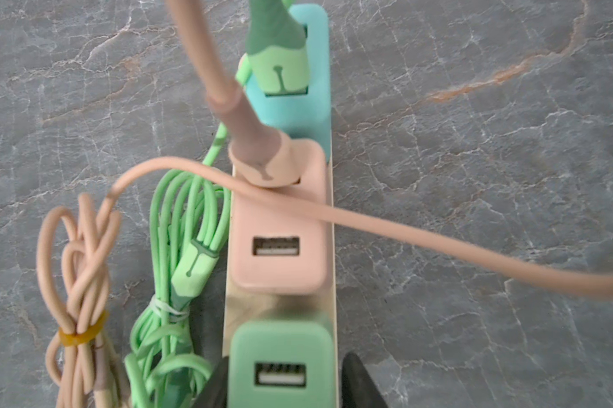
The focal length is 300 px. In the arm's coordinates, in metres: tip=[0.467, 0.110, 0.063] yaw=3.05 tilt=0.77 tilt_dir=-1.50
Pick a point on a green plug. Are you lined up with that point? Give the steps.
Green plug: at (275, 45)
Spot straight below the gripper: (285, 376)
Gap right in the image ≈ 0.005 m (measured parallel to the ground, though from here the point appears left of the landing spot)
Gap up in the image ≈ 0.075 m
Image right, in the arm's axes = (cos(yaw), sin(yaw)) = (cos(3.05), sin(3.05)) = (-0.996, 0.091)
Image up, in the arm's axes = (-sin(yaw), cos(yaw)) = (-0.091, -0.996)
Move = gap right * image right + gap up * image up = 0.005 * (-0.996, 0.091) + 0.075 * (-0.091, -0.996) = (-0.012, -0.074) m
Goal = tip + move = (0.467, 0.110) + (-0.012, -0.074) = (0.455, 0.036) m
Length of the move = sqrt((-0.012)^2 + (-0.074)^2) = 0.075 m
Lined up (within 0.02 m)? 0.075 >= 0.02, so no
